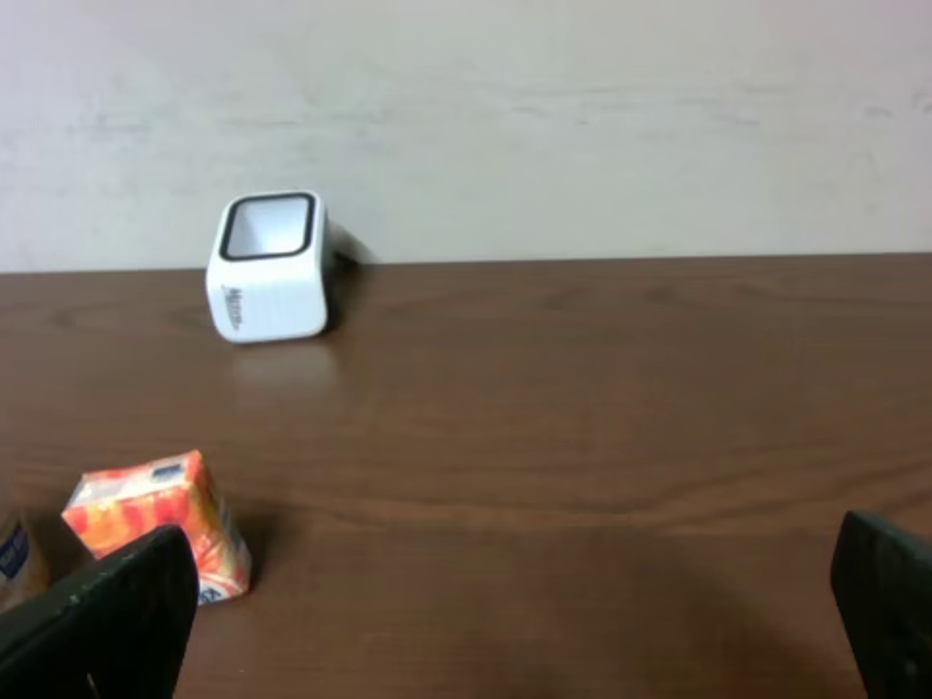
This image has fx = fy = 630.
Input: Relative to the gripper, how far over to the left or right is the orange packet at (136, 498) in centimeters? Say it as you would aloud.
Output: left: fifteen centimetres
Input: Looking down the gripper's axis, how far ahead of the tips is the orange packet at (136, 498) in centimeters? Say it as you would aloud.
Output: thirteen centimetres
